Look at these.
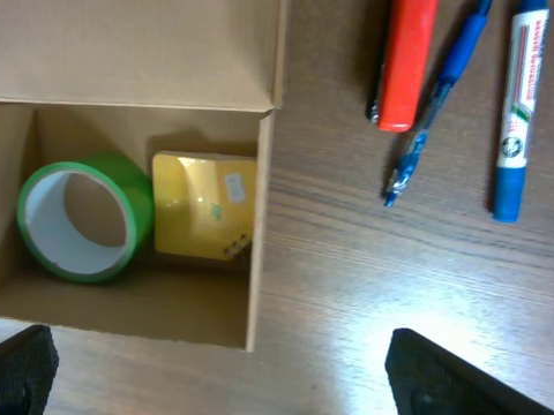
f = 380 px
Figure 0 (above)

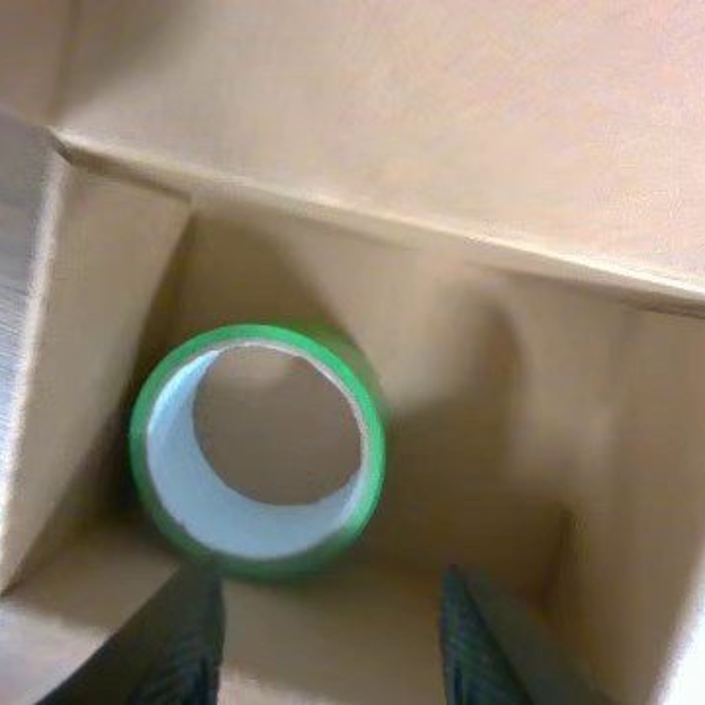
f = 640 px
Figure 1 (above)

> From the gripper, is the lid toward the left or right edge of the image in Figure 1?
right
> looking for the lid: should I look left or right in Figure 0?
left
